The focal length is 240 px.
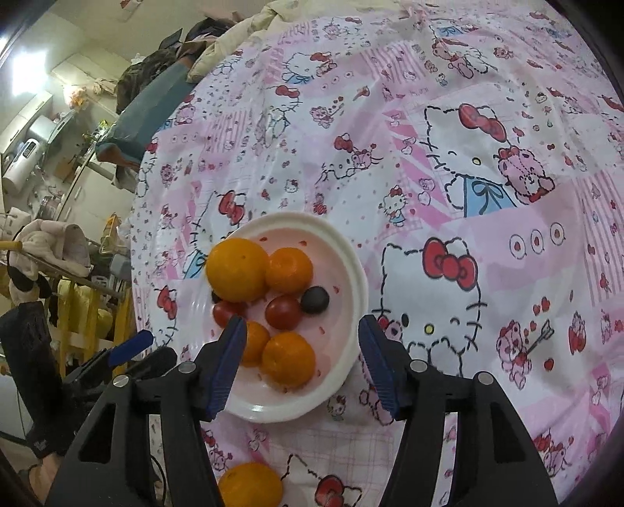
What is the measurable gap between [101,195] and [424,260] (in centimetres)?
276.6

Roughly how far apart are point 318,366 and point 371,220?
13.3cm

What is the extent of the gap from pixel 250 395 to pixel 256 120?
394 mm

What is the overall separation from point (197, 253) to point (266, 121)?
8.61 inches

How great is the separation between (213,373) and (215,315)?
16.8 cm

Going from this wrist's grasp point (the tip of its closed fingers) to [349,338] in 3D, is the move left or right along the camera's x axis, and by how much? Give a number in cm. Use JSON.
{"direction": "right", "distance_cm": 3.3}

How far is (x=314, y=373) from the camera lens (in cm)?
17.9

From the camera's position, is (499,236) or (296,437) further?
(296,437)

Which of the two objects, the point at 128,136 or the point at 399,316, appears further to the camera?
the point at 128,136

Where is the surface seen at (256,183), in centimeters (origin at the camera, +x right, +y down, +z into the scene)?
(-6.0, -9.9, 29.6)

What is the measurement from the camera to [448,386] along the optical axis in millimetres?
65

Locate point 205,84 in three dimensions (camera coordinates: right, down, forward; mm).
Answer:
(-228, -413, 420)

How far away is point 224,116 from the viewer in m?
0.393

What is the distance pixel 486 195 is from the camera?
0.148 meters

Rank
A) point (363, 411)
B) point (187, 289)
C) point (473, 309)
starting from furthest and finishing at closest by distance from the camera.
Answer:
point (187, 289)
point (363, 411)
point (473, 309)

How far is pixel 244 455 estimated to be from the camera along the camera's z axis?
0.596ft

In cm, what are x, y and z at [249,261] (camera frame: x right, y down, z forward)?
(-4.8, 0.1, 21.5)

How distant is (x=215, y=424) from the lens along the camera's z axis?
0.209 meters

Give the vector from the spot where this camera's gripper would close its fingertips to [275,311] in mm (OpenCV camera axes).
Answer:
(-24, 8, 72)

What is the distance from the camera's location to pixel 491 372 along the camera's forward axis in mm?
119

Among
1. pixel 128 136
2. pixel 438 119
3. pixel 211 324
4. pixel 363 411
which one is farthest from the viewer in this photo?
pixel 128 136

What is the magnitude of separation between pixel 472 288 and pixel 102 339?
1.948 m

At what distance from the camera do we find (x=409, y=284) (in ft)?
0.525

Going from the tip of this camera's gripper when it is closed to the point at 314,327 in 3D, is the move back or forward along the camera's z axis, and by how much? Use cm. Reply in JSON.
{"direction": "forward", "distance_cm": 7.4}

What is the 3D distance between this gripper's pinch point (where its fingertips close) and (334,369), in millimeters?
61

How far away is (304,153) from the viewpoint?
26.5 centimetres
